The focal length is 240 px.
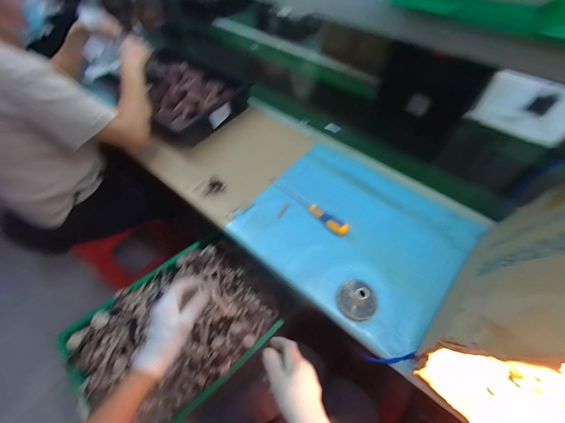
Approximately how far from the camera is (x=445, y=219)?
0.63 m

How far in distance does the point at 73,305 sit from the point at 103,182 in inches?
36.03

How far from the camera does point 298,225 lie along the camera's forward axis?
603 millimetres

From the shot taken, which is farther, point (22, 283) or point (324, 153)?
point (22, 283)

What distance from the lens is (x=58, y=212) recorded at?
28.03 inches

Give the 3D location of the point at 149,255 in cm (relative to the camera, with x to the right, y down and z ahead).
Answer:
(-72.1, 23.9, 131.8)

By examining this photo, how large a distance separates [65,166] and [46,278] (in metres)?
0.91

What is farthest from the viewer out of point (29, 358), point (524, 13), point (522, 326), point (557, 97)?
point (29, 358)

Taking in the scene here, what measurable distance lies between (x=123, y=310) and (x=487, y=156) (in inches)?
43.97

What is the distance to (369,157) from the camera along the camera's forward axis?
75.7 centimetres

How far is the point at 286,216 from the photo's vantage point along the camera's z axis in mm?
615

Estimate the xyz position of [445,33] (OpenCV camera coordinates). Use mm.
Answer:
(395, -432, 585)

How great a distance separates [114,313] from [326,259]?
1.856ft

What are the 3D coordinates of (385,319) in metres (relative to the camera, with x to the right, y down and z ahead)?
(0.206, 0.217, 0.485)

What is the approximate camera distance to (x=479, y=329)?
0.33 meters

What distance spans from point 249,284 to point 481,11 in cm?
72.8

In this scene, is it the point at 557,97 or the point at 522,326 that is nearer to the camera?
the point at 522,326

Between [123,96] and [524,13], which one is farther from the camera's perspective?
[123,96]

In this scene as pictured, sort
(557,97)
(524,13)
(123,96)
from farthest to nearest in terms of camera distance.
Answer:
(557,97)
(123,96)
(524,13)

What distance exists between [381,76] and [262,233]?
772 millimetres

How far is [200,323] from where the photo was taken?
1.906ft

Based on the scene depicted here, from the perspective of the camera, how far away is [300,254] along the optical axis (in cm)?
56.9

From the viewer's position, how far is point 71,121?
1.966ft
